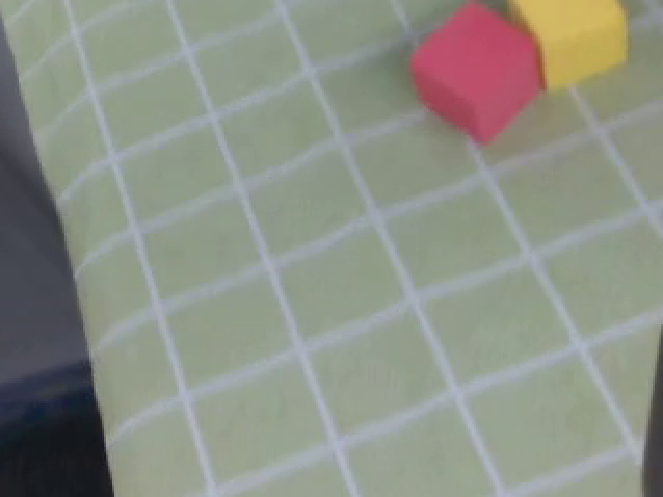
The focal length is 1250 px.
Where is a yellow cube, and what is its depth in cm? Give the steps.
Position in the image: (564, 3)
Endpoints: (533, 34), (618, 1)
Apparent size = √((618 - 533)² + (34 - 1)²) = 91 px
Physical size ≈ 3.5 cm
Depth = focal length · physical size / apparent size = 1250 · 3.5 / 91 = 48.1 cm
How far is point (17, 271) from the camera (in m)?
1.050
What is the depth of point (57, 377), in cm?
123.1
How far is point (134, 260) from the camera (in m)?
0.526
